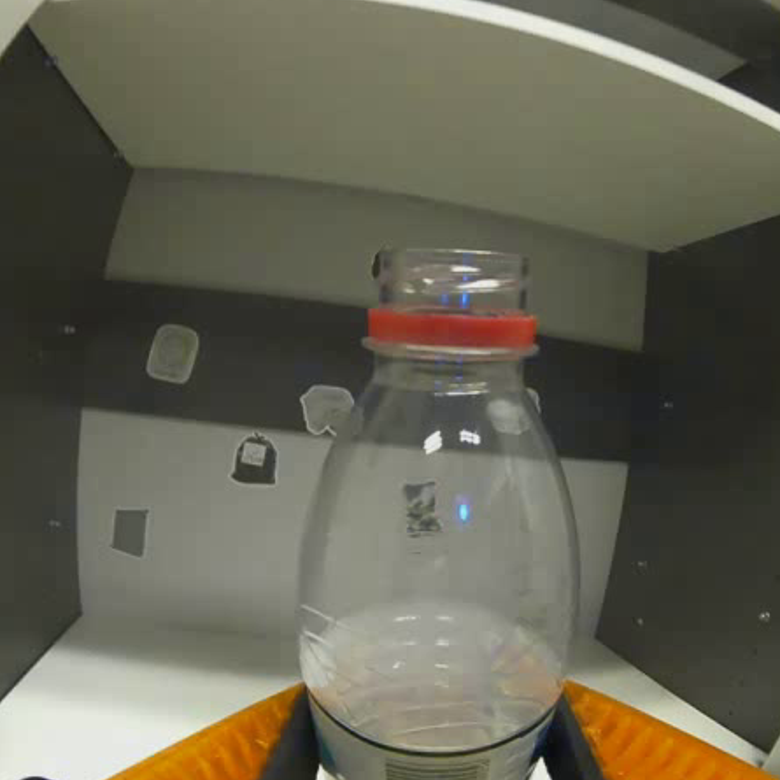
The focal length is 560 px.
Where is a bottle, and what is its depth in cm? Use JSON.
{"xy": [439, 535], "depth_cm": 9.2}
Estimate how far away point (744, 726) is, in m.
0.29
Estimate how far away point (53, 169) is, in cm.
25.9
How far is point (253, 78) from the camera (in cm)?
25.9
